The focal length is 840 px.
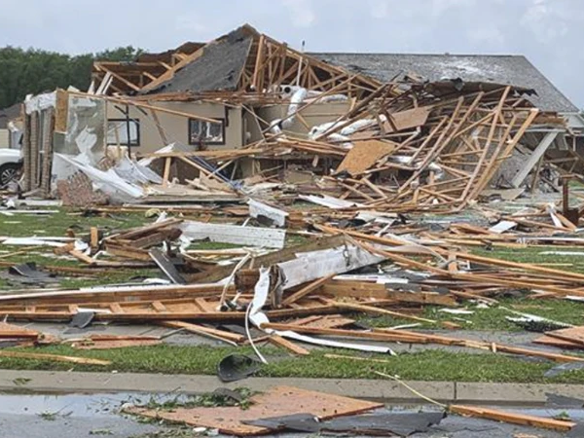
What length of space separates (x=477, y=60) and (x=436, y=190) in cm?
3103

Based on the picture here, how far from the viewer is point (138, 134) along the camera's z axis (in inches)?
1082

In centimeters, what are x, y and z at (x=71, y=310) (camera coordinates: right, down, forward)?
(-181, 76, 698)

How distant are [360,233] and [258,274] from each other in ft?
13.5

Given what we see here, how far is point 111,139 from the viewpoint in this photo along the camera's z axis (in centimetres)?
2672

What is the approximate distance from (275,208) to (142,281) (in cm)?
671

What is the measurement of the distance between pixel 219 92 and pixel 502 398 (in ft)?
76.2

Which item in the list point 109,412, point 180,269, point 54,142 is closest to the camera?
point 109,412

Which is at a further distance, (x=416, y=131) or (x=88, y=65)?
(x=88, y=65)

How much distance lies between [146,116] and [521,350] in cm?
2301

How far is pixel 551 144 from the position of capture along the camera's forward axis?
962 inches

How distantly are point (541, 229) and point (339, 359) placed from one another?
8.73 metres

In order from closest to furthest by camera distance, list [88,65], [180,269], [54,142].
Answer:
[180,269] → [54,142] → [88,65]

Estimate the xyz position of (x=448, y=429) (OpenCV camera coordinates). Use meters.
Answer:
(0.84, 1.13, 4.49)

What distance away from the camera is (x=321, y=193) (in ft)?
64.9

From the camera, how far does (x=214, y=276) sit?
25.9ft

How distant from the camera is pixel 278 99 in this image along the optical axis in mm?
27615

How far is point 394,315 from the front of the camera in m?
7.03

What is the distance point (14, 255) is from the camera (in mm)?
10280

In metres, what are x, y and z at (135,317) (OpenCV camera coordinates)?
(-1.25, 0.79, 6.77)

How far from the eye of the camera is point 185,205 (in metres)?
18.3

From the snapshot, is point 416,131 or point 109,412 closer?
point 109,412

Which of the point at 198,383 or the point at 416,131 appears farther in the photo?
the point at 416,131
